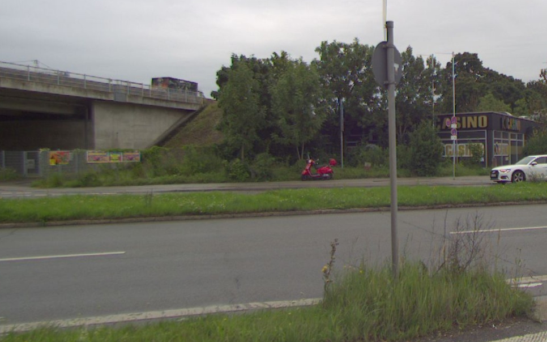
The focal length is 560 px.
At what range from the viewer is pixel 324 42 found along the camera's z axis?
43.1m

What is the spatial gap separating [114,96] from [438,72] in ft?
96.8

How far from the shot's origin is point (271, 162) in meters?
34.7

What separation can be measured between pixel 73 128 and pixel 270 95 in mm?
21911

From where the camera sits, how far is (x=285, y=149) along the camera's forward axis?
42.7 metres

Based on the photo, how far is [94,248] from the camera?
9.82 metres

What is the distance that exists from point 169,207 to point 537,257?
8774mm

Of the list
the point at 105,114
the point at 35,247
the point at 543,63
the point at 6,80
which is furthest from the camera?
the point at 105,114

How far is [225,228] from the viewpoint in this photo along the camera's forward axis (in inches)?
442

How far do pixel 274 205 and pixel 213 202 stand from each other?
1447 mm

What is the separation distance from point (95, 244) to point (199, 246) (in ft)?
5.82

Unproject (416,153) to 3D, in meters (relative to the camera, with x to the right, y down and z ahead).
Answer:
(8.65, -1.02, 32.92)

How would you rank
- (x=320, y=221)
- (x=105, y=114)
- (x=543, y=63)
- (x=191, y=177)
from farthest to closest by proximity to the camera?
1. (x=105, y=114)
2. (x=543, y=63)
3. (x=191, y=177)
4. (x=320, y=221)

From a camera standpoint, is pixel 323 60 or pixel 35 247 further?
pixel 323 60

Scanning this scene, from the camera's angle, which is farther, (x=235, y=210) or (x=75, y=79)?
(x=75, y=79)

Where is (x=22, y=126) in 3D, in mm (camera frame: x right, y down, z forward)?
(-22455, -3993, 56890)

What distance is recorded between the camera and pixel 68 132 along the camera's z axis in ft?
174

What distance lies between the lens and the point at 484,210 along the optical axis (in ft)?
41.9

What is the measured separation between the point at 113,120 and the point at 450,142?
2989 centimetres

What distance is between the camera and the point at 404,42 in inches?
1543

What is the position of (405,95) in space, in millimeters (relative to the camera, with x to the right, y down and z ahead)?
(9457, -5175, 39089)

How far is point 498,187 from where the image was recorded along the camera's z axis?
1542 centimetres

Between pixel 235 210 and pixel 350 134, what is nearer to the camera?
pixel 235 210
